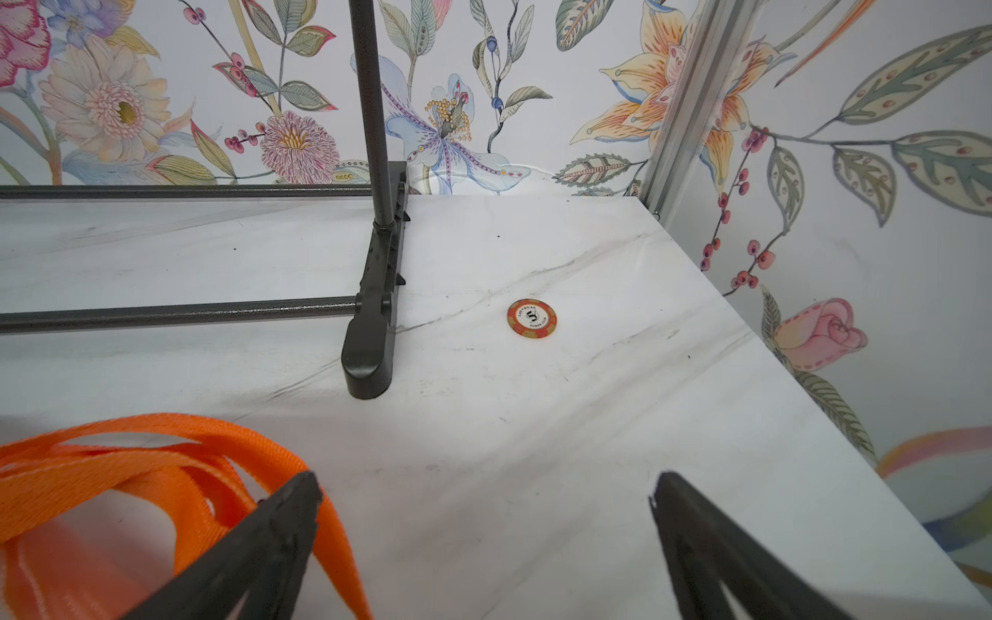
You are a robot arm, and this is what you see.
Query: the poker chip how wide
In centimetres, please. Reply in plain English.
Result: I'd put it at 4.0 cm.
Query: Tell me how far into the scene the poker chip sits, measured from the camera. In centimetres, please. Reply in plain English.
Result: 27.9 cm.
